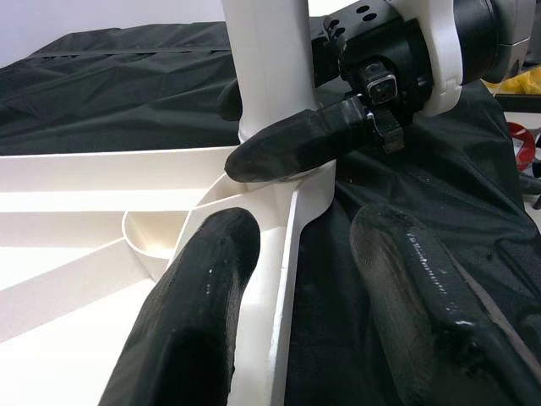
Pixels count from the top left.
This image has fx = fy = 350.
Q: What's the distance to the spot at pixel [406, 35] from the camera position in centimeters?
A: 14.5
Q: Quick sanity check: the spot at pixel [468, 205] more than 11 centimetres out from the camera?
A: yes
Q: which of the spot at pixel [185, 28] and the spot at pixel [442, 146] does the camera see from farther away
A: spot at pixel [185, 28]
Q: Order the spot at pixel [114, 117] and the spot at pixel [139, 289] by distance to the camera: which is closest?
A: spot at pixel [139, 289]
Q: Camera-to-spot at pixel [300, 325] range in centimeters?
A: 15.9
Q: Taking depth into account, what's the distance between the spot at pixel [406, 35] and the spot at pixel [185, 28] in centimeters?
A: 49.3
